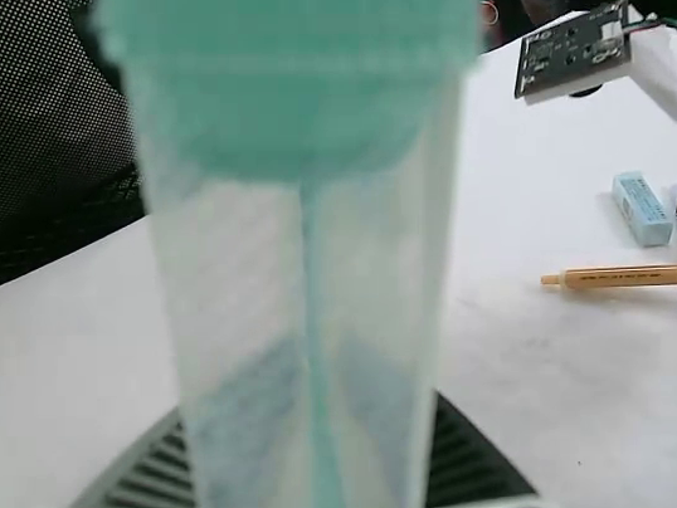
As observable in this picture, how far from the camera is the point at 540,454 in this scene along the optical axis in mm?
245

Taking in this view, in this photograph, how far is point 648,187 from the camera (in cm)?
36.3

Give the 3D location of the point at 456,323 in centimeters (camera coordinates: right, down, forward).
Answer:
(6.5, 3.9, 31.6)

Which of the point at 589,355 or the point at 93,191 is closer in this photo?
the point at 589,355

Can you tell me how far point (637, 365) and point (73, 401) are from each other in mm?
282

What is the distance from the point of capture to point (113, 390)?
0.990 ft

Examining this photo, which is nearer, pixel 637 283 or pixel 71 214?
pixel 637 283

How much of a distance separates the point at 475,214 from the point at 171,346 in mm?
214

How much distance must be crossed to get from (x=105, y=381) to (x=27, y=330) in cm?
8.5

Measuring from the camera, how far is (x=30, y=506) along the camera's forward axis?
260 mm

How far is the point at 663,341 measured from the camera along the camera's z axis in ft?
0.907

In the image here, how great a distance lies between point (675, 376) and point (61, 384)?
12.16 inches

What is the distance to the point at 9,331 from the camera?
1.172 ft

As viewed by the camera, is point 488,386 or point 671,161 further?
point 671,161

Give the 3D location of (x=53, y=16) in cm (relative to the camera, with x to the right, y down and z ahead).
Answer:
(-26.3, -21.9, 52.1)

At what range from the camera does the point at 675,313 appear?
28.9 cm

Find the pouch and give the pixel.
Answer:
[301, 185]

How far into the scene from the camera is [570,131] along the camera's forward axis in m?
0.453
